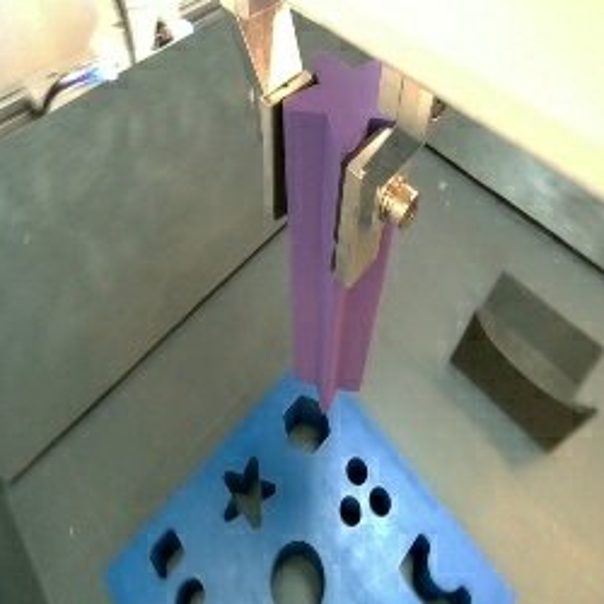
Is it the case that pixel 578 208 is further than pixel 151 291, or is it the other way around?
pixel 578 208

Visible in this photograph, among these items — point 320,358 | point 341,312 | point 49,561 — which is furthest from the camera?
point 49,561

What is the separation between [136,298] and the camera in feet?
1.372

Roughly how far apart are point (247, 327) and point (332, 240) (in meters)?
0.321

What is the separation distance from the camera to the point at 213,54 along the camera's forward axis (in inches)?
17.74

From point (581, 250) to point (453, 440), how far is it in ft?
0.997

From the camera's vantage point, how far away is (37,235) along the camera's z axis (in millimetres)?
358

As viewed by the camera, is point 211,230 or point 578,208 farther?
point 578,208

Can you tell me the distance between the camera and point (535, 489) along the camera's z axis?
37.7 cm

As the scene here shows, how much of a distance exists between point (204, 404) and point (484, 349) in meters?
0.301

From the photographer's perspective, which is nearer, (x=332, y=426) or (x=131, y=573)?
(x=131, y=573)

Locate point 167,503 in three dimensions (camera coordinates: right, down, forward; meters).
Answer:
(-0.113, 0.128, 0.315)

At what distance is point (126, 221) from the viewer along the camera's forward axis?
40.6 centimetres

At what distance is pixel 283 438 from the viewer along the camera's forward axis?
344 millimetres

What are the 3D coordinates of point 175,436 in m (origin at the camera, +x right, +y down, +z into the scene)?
(-0.133, 0.105, 0.392)

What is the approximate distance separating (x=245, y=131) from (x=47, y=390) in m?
0.313

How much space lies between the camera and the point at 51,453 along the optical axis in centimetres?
38.0

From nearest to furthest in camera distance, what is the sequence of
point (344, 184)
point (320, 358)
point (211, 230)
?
point (344, 184), point (320, 358), point (211, 230)

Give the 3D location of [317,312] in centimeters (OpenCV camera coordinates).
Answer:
(0.8, 0.4, 19.2)

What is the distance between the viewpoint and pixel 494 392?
41.3 centimetres

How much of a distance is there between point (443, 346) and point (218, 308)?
10.76 inches

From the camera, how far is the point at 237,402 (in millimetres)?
411

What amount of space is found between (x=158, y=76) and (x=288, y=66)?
344 mm
